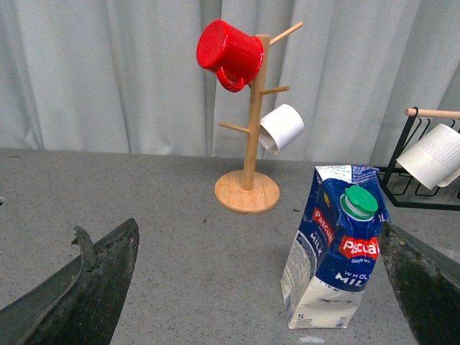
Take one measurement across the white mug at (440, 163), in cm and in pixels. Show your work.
True span ≈ 9.5 cm
Edge pixels: (421, 139), (453, 178)
Span in pixels = √((453 − 421)² + (178 − 139)²) = 50 px
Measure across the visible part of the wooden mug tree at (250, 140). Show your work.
True span ≈ 29.4 cm
Edge pixels: (241, 213), (265, 35)
Span in pixels = √((265 − 241)² + (213 − 35)²) = 180 px
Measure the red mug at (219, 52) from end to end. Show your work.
True span ≈ 9.3 cm
Edge pixels: (198, 42), (258, 71)
Span in pixels = √((258 − 198)² + (71 − 42)²) = 67 px
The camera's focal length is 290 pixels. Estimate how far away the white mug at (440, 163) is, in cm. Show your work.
Depth = focal length × true span ÷ span in pixels = 290 × 9.5 ÷ 50 = 55.1 cm
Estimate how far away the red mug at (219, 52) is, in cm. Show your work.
Depth = focal length × true span ÷ span in pixels = 290 × 9.3 ÷ 67 = 40.3 cm
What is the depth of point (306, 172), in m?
0.66
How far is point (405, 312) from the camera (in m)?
0.09
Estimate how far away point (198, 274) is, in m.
0.41
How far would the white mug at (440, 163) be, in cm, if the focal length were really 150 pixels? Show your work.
Depth = focal length × true span ÷ span in pixels = 150 × 9.5 ÷ 50 = 28.5 cm
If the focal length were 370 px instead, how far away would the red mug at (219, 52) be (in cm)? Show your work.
Depth = focal length × true span ÷ span in pixels = 370 × 9.3 ÷ 67 = 51.4 cm
